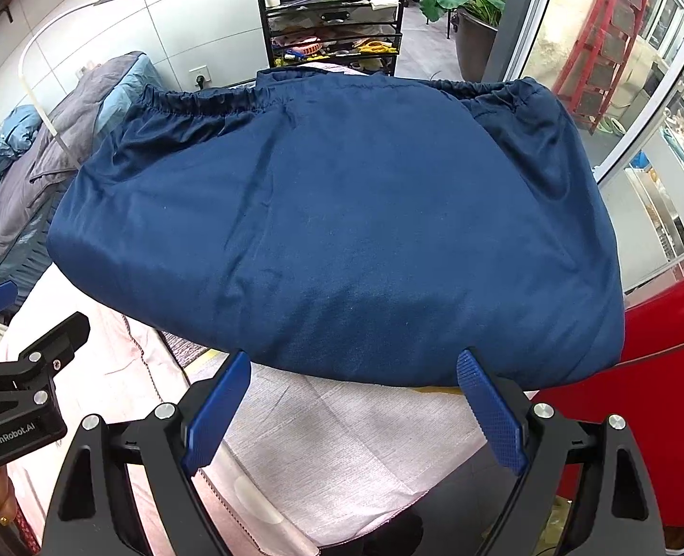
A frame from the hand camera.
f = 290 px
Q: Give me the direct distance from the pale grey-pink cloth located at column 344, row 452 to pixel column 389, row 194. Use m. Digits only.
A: 0.270
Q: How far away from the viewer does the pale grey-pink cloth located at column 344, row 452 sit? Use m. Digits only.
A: 0.286
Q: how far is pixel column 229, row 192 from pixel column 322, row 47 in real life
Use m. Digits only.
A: 0.648
